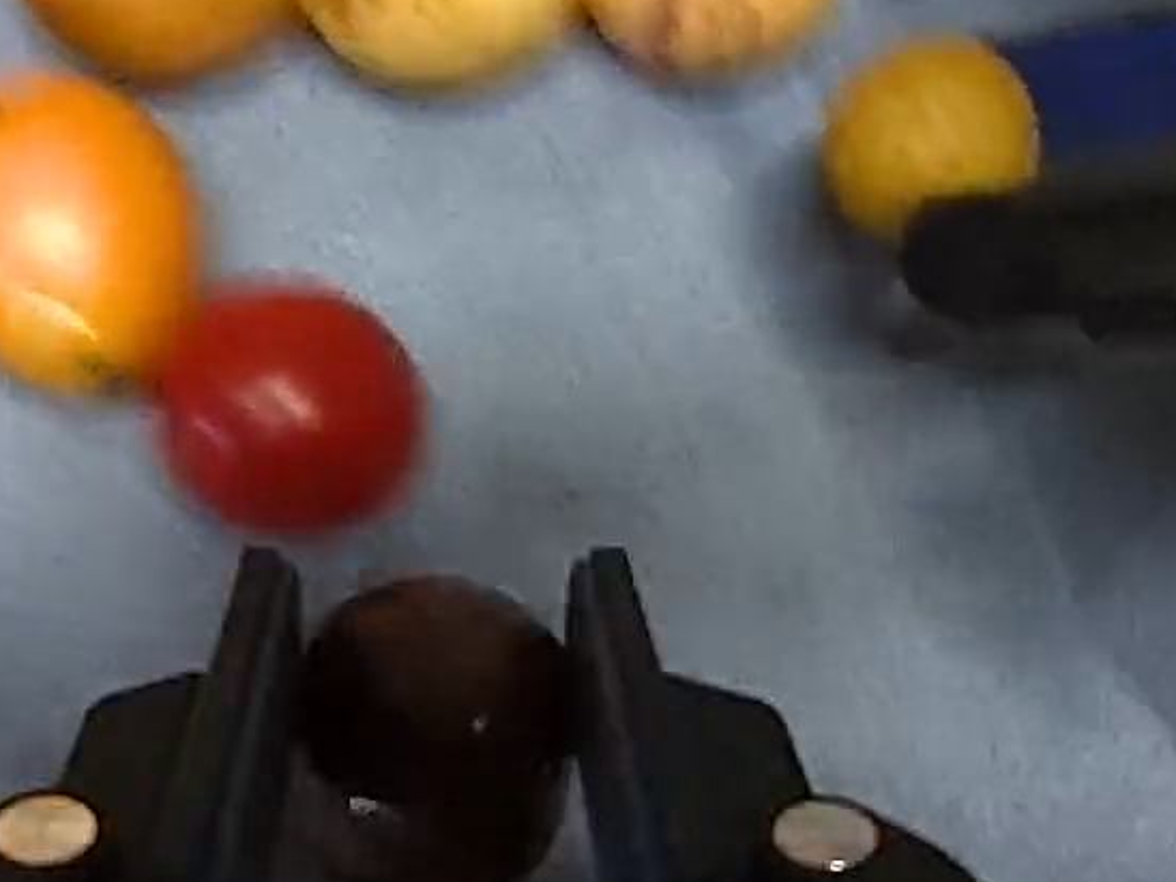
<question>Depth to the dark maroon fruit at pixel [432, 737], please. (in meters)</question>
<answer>0.11</answer>
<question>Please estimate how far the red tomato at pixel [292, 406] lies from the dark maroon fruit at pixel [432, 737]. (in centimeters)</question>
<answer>5</answer>
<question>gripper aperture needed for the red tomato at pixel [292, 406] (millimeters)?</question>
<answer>31</answer>
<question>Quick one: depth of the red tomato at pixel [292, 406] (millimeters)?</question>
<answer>146</answer>
